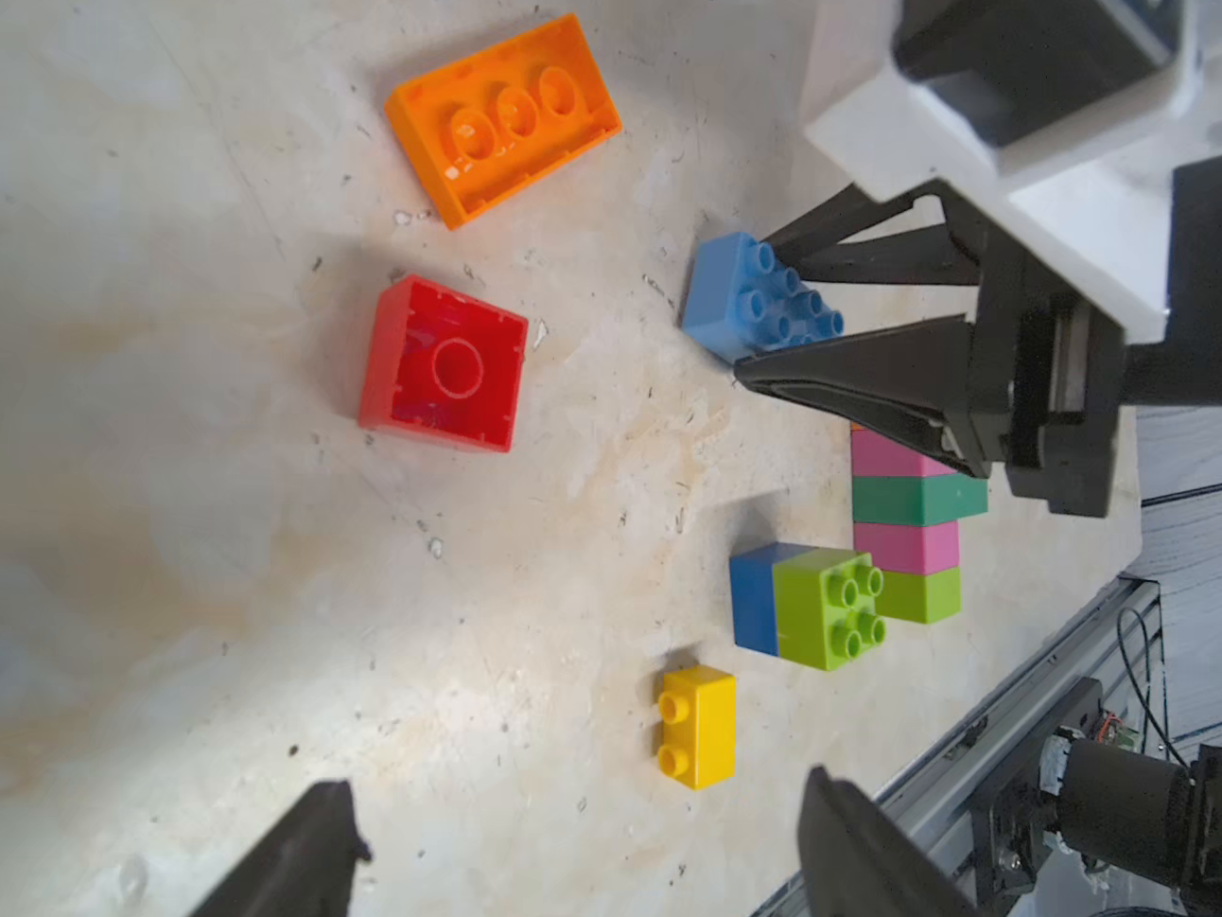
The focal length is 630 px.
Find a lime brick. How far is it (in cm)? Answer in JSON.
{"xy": [829, 581], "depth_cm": 20.8}
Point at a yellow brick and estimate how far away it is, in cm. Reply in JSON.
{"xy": [697, 703], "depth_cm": 20.0}
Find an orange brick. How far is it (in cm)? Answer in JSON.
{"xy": [496, 119], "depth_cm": 16.3}
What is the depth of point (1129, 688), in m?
0.495
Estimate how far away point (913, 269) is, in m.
0.205
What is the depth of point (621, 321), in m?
0.202
